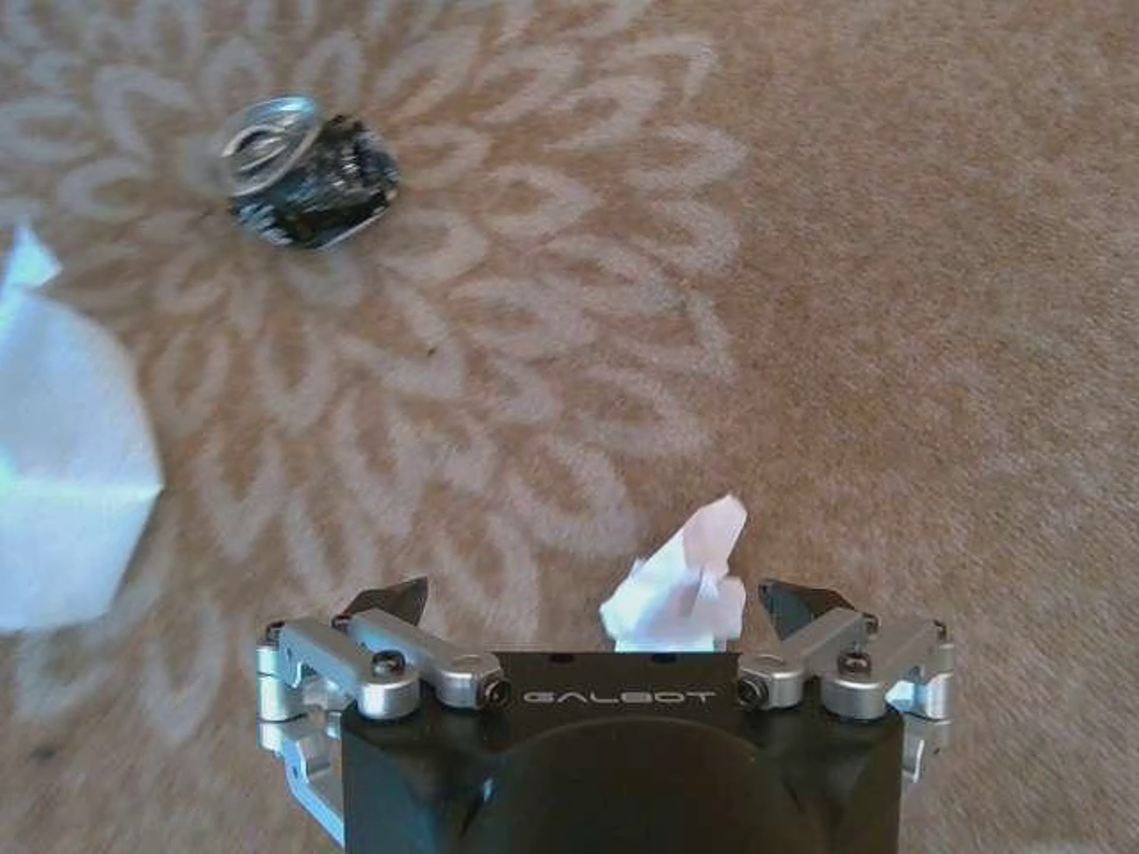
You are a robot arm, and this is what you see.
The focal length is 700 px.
Confirm or deny: the silver can at (306, 178) is wider than 0.04 meters.
A) No
B) Yes
Answer: B
Which one is closer up, the silver can at (306, 178) or the white tissue at (678, 604)?
A) the silver can
B) the white tissue
Answer: B
